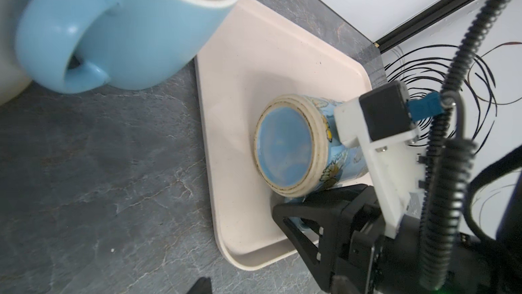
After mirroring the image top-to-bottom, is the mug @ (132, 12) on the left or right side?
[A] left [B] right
[A]
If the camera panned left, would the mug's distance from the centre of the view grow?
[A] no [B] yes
[A]
